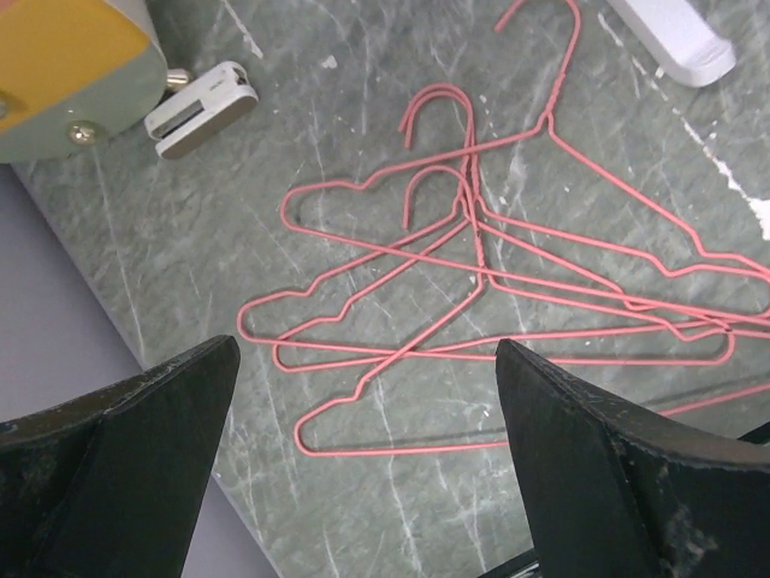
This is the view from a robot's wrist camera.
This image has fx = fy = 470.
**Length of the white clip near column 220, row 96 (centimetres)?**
10.0

